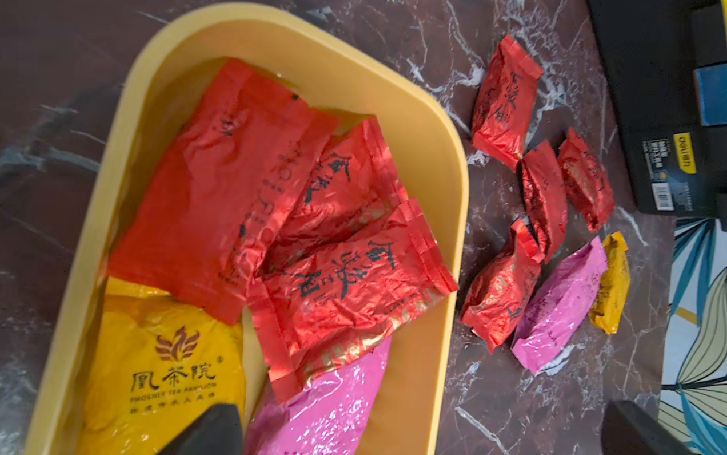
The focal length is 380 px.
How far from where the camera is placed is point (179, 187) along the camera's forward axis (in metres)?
0.165

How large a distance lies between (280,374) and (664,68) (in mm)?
488

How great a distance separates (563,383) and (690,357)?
0.411 m

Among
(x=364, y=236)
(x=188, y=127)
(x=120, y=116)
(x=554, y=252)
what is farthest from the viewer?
(x=554, y=252)

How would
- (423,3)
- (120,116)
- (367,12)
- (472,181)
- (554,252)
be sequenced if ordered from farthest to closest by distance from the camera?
(554,252), (472,181), (423,3), (367,12), (120,116)

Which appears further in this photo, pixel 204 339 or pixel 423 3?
pixel 423 3

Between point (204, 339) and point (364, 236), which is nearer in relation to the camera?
point (204, 339)

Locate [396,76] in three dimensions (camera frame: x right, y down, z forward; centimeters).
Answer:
(1.7, -7.0, 18.6)

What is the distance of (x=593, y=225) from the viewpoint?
39.2 centimetres

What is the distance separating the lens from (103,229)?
0.426 feet

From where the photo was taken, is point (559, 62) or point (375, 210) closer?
point (375, 210)

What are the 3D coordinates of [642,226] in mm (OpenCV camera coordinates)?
(427, -1, 532)

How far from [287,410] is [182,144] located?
0.125 meters

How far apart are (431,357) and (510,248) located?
0.453 ft

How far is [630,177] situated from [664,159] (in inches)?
2.18

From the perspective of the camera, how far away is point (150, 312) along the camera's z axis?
178mm

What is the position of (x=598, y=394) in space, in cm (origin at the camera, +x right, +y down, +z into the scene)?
(29.9, 19.8, 46.2)

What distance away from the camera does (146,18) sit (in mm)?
189

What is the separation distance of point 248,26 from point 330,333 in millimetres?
130

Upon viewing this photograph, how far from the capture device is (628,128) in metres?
0.456

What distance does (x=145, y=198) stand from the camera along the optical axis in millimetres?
166

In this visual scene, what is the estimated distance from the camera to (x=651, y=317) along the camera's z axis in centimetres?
56.1

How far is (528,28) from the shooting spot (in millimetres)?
352
